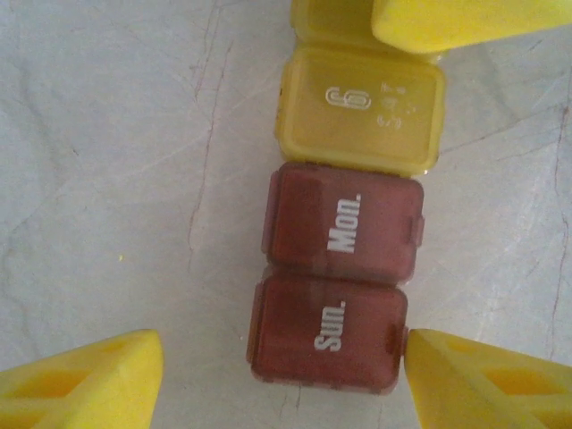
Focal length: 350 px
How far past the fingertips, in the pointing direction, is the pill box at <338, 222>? Ignoring sideways offset, the pill box at <338, 222> is ahead of the fingertips along the tool axis by 0.010 m.
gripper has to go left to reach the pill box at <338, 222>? Nope
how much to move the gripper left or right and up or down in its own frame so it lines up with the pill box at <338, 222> Aligning the claw with the pill box at <338, 222> in gripper coordinates takes 0.013 m right and 0.032 m up.
